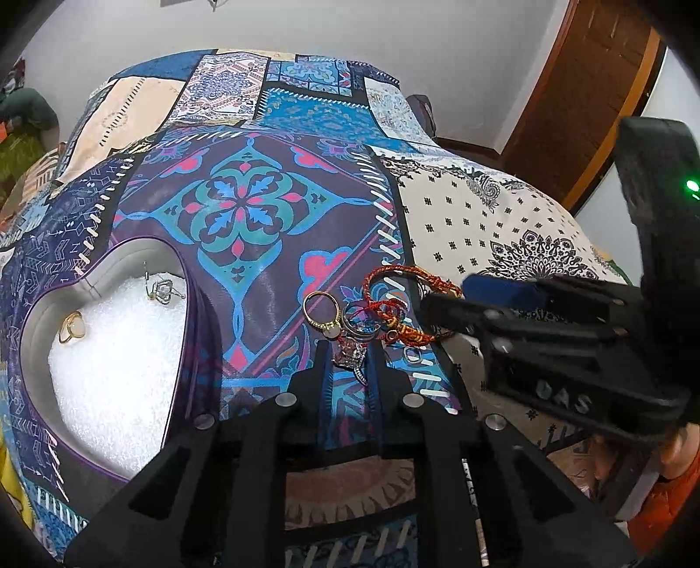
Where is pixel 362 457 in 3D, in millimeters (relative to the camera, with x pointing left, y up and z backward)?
(-5, -75, -97)

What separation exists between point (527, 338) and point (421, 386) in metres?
0.058

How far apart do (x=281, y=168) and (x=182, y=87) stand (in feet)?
1.537

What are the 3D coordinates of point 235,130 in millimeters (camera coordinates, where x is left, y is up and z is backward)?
(103, 135, -196)

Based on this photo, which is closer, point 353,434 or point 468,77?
point 353,434

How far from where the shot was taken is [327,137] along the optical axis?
0.224 meters

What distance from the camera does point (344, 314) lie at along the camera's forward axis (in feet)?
0.456

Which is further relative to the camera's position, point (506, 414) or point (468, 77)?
point (468, 77)

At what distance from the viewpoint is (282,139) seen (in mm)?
195

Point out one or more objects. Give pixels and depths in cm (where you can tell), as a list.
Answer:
- gold band ring (323,310)
- silver heart charm (163,291): 9.2 cm
- stone-set ring (350,354)
- silver ring (363,323)
- heart-shaped box (110,350)
- bedspread (263,245): 14.0 cm

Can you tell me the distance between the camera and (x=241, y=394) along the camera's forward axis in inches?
3.98

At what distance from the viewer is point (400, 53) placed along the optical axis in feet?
3.360

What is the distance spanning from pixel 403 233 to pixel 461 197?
82 mm

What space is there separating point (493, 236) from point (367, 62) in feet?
4.541

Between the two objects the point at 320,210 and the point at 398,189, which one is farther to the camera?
the point at 398,189

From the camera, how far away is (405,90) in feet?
4.068

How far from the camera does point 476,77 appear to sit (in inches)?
47.53

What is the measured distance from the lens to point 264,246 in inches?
5.51
